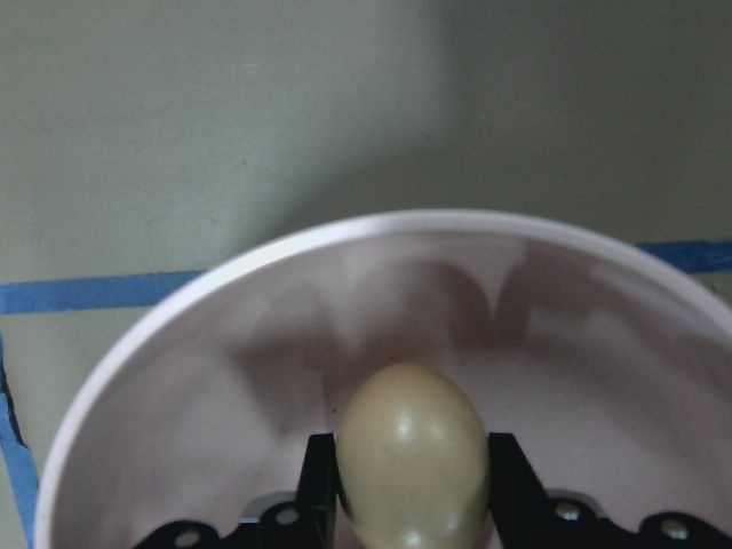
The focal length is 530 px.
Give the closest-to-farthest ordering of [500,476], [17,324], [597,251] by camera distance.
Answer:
1. [597,251]
2. [500,476]
3. [17,324]

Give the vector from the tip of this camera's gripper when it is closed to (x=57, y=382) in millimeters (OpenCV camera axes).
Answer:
(-110, -24, 6)

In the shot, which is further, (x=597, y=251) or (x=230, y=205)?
(x=230, y=205)

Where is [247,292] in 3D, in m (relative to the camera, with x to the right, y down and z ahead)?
(-0.028, 0.004, 0.123)

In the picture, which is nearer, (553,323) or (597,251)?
(597,251)

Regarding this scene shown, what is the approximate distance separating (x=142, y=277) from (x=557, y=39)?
0.13m

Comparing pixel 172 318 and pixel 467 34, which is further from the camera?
pixel 467 34

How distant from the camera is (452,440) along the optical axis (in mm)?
128

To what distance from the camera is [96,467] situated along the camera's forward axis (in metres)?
0.11

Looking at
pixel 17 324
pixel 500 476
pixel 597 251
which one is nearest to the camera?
pixel 597 251

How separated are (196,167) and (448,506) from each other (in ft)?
0.36

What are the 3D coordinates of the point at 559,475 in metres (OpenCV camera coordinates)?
(0.057, 0.060, 0.159)

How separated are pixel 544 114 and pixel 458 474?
0.10m

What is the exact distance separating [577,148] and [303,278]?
83 mm

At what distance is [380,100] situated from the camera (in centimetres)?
14.3

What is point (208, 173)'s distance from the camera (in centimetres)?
14.9

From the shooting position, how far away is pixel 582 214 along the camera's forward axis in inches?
5.94

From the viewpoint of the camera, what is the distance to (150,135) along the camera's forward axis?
0.481 feet

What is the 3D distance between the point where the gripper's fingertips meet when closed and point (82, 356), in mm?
106

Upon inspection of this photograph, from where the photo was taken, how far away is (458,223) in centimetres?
8.2

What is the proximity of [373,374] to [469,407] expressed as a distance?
27 mm

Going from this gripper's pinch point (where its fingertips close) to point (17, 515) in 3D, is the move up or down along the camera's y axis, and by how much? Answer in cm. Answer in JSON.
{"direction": "down", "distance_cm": 2.4}

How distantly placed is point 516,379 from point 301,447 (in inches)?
2.66

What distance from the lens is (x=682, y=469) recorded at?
126 millimetres

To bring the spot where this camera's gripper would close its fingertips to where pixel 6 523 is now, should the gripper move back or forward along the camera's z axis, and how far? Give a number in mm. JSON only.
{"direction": "forward", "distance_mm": 20}

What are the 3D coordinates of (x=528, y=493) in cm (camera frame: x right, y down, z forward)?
(3.6, 4.9, 12.1)

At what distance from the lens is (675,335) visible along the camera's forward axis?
0.10 metres
